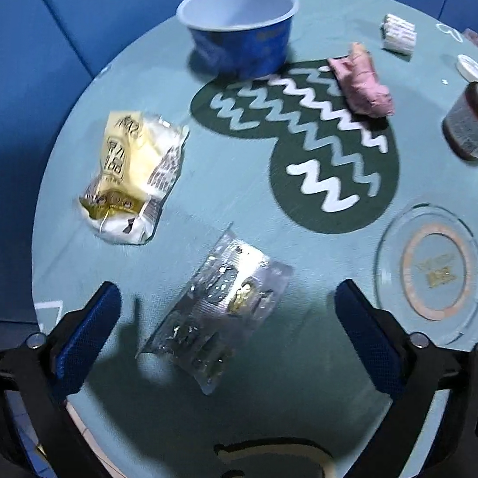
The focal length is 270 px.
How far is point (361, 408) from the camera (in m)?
0.101
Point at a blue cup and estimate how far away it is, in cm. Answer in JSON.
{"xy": [241, 28], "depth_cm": 13.4}
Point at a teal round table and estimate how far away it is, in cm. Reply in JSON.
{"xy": [237, 203], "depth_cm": 15.1}
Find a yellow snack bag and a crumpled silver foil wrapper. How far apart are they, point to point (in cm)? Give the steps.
Yellow snack bag: at (132, 176), depth ≈ 14.1 cm
Crumpled silver foil wrapper: at (223, 316), depth ≈ 13.0 cm
Difference in the image plane ≈ 8.9 cm
Depth difference = 14.1 − 13.0 = 1.1 cm
Distance = √(difference in the image plane² + depth difference²) = √(8.9² + 1.1²) = 9.0 cm
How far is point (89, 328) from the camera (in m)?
0.079
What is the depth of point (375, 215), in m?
0.138
